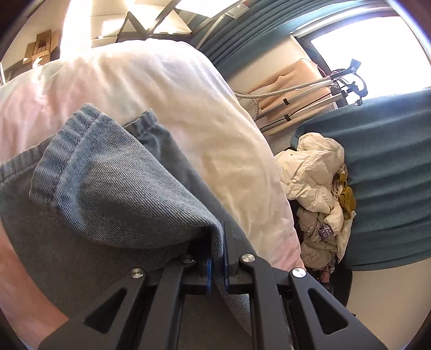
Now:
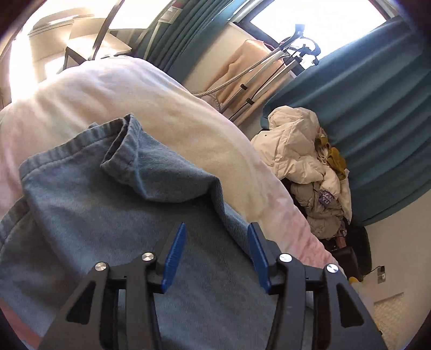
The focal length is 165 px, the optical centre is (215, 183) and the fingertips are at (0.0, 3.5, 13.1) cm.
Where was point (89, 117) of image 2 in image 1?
[149, 101]
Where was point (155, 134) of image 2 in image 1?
[201, 133]
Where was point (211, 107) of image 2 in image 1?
[253, 120]
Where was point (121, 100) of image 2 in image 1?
[180, 93]
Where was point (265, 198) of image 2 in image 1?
[271, 213]
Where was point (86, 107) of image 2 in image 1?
[148, 90]
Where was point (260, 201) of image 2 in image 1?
[266, 214]
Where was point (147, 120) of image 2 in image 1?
[198, 119]
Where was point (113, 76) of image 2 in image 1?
[177, 67]
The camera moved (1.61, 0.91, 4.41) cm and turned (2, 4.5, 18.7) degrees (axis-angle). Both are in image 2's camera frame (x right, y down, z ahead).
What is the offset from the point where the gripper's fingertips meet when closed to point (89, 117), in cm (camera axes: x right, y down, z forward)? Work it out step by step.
Same point in image 1: (149, 101)
Lens distortion: too large to triangulate
Depth by eye ≈ 14.0 cm
Right of the camera ≈ -14.8 cm
Down from the camera ≈ -7.8 cm
From the fingertips = (right, down, depth) - fingertips = (-14.8, -7.8, 14.0) - (0.0, 3.5, 13.1) = (-14.8, -11.3, 0.9) cm
Between the fingers? no
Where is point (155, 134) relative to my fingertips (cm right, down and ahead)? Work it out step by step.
Same point in image 1: (201, 133)
Lens distortion: too large to triangulate
Depth by eye ≈ 19.1 cm
Right of the camera ≈ -7.5 cm
Down from the camera ≈ -6.2 cm
From the fingertips = (right, down, depth) - fingertips = (-7.5, -6.2, 19.1) - (0.0, 3.5, 13.1) = (-7.5, -9.7, 6.0) cm
Between the fingers? no
